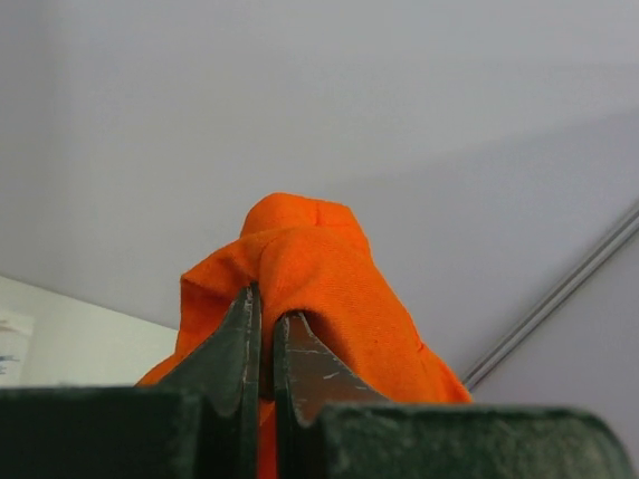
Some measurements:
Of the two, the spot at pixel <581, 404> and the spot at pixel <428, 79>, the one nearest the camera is the spot at pixel <428, 79>.
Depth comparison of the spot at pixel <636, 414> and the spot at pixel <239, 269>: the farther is the spot at pixel <636, 414>.
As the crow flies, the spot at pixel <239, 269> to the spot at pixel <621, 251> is 1052 mm.
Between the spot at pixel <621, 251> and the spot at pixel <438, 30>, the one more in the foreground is the spot at pixel <438, 30>.
